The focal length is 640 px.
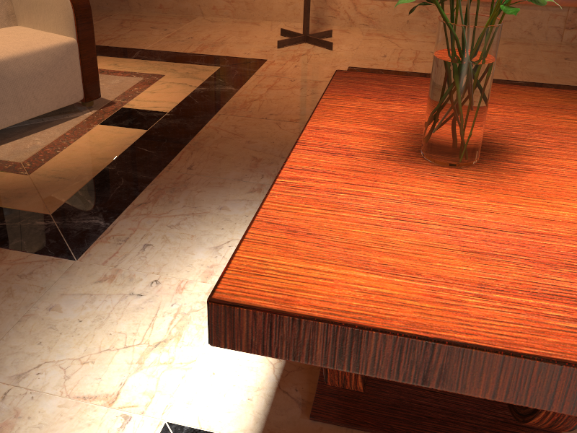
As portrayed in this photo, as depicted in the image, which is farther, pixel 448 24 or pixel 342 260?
pixel 448 24

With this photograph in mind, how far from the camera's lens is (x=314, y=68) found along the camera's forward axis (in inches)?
147

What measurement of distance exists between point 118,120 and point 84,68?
297 mm

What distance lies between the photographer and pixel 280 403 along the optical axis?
1460 mm

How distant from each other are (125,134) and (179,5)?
97.6 inches

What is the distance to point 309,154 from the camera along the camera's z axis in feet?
4.42

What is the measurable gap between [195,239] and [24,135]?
1.19 meters

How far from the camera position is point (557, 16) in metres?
4.35

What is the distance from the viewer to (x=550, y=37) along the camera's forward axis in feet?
14.5

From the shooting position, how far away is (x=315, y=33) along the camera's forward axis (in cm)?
427

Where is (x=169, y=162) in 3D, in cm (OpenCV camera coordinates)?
(-48, -22, 254)

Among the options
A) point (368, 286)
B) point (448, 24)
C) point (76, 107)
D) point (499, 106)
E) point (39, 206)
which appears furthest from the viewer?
point (76, 107)

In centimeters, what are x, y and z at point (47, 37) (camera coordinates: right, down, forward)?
(-109, -81, 279)

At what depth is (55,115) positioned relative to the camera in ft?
9.73

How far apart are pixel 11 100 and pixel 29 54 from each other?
0.70 feet

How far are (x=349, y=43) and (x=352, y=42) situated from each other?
0.05 metres

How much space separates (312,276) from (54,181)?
1.70 meters

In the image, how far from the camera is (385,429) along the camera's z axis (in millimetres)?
1397

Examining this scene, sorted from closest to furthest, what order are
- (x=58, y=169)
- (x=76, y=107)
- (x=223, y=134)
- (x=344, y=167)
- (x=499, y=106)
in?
1. (x=344, y=167)
2. (x=499, y=106)
3. (x=58, y=169)
4. (x=223, y=134)
5. (x=76, y=107)

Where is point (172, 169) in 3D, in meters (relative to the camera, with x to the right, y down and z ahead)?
(-0.46, -0.19, 2.49)

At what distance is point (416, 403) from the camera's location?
4.74 feet

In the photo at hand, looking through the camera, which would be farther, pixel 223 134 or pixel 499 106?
pixel 223 134

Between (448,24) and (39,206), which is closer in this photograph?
(448,24)
